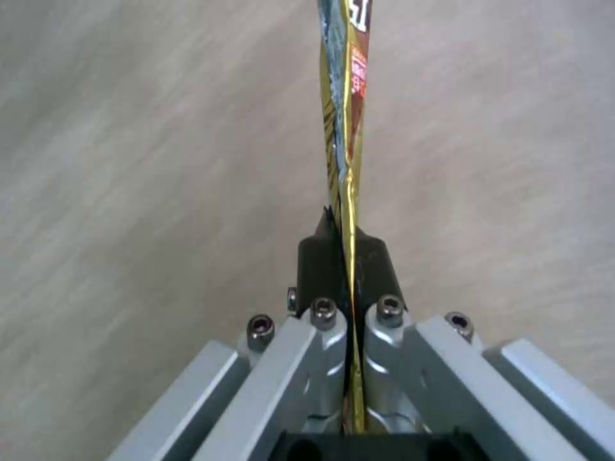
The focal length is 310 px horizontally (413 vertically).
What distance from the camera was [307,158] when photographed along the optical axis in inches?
10.09

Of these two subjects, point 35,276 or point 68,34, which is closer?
point 35,276

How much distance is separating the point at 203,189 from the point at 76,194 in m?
0.081

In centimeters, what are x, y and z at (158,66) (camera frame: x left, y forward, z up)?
(12.2, 25.3, 10.2)

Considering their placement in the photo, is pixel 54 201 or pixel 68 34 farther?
pixel 68 34

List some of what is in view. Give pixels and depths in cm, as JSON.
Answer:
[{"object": "brown-yellow snack wrapper", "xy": [345, 115], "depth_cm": 11.3}]

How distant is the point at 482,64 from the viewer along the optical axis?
35.0 centimetres

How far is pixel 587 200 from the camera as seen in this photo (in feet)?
1.030

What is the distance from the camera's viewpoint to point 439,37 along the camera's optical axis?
349 mm

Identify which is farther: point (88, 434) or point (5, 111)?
point (5, 111)

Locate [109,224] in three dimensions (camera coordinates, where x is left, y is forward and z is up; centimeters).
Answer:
(13.1, 20.5, 0.4)

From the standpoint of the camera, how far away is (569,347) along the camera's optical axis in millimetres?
251

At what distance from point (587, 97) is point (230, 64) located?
0.418 metres

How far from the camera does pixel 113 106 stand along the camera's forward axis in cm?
23.3

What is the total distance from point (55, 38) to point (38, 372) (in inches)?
7.54

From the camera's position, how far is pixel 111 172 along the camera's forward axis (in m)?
0.216

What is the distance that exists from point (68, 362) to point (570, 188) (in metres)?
0.437

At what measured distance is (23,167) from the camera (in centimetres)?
20.4
